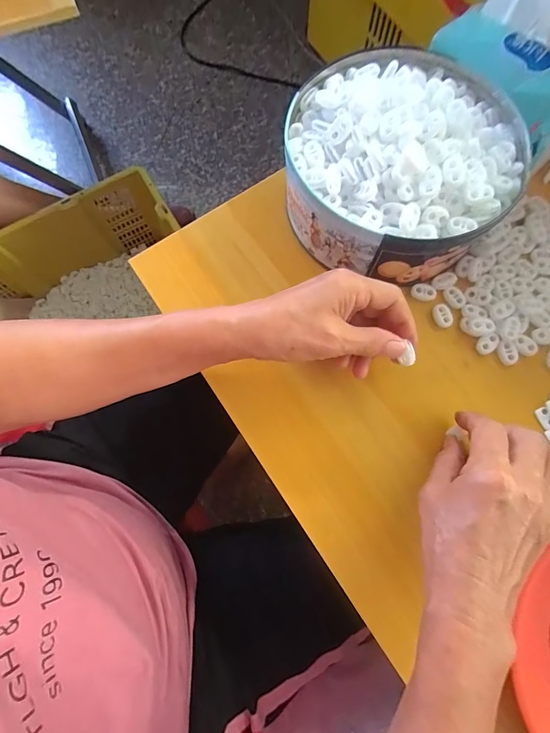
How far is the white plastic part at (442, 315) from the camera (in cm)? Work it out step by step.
Opposite edges: (442, 303), (443, 328)
Actual span ~ 2.3 cm
Span in pixels = sqrt((443 - 442)**2 + (328 - 303)**2) = 25 px
Focal length ~ 380 px
Distance = focal length * actual span / span in pixels = 380 * 2.3 / 25 = 35.0 cm
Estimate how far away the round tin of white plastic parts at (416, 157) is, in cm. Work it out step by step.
Opposite edges: (285, 165), (531, 165)
Actual span ~ 21.4 cm
Span in pixels = 531 - 285 = 246 px
Distance = focal length * actual span / span in pixels = 380 * 21.4 / 246 = 33.1 cm
